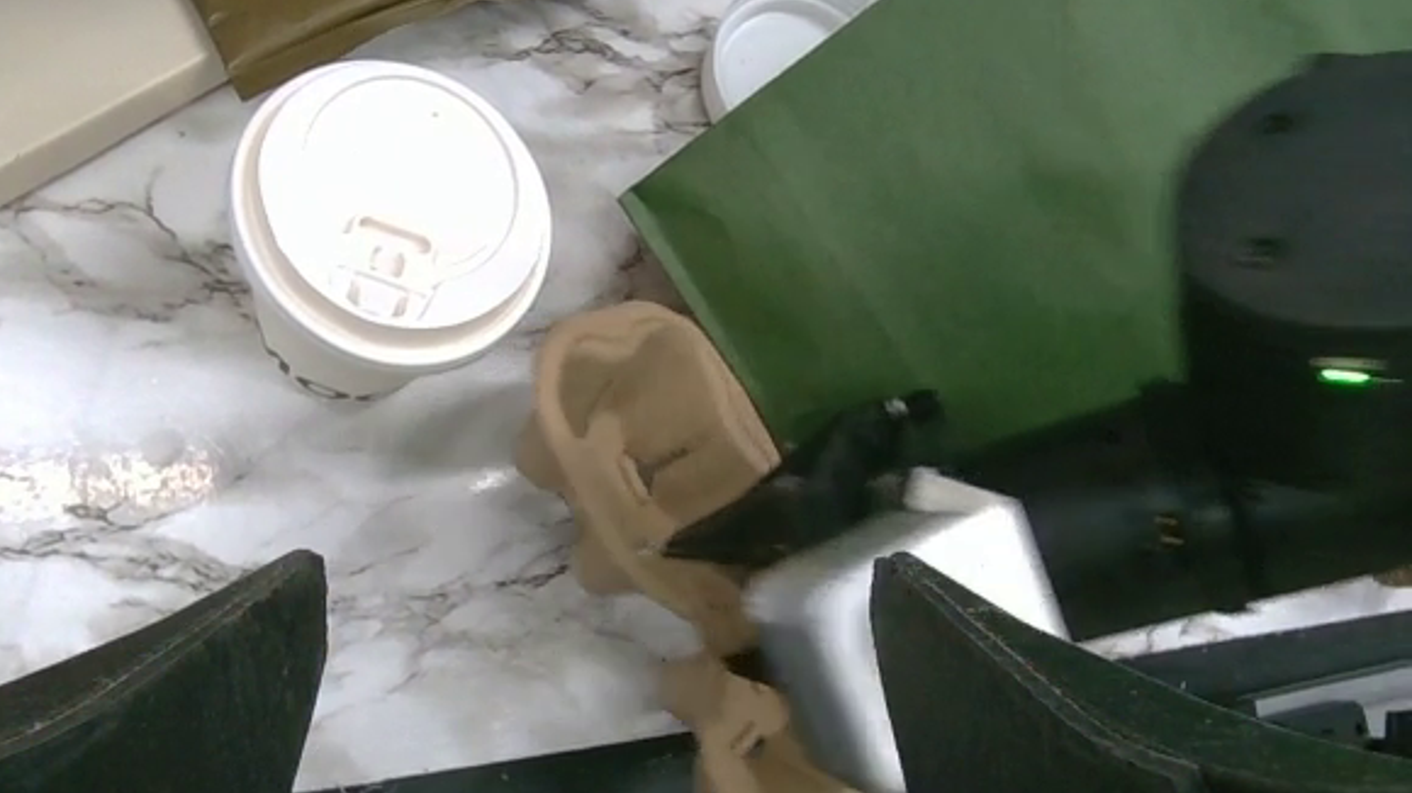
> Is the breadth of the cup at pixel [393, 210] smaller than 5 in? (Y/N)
Y.
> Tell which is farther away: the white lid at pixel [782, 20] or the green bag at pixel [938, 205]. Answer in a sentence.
When the white lid at pixel [782, 20] and the green bag at pixel [938, 205] are compared by camera distance, the farther is the white lid.
